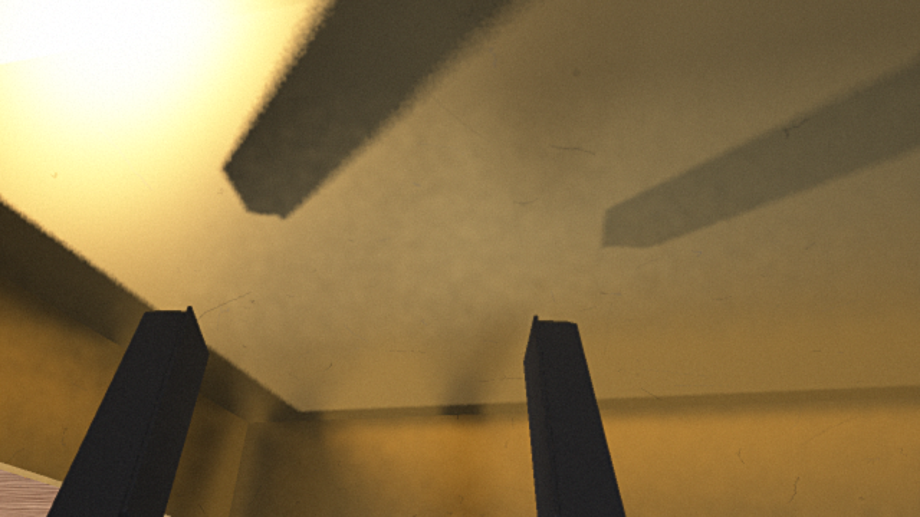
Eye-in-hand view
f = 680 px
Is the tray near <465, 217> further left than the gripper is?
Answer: no
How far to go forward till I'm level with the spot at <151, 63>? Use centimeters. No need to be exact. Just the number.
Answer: 1
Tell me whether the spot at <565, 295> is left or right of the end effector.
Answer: right
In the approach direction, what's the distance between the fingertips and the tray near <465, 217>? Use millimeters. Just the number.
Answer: 15
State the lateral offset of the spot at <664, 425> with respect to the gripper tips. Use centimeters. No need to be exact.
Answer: right: 8
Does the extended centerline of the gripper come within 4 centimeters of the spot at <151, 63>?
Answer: no
